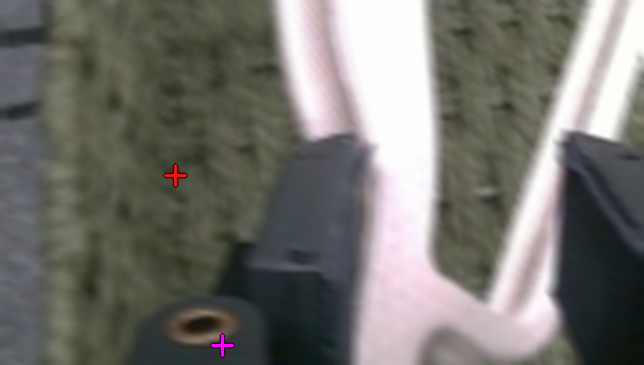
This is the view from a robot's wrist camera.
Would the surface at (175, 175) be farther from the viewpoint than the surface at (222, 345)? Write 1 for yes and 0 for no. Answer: 1
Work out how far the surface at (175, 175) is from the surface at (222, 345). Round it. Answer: 5 in.
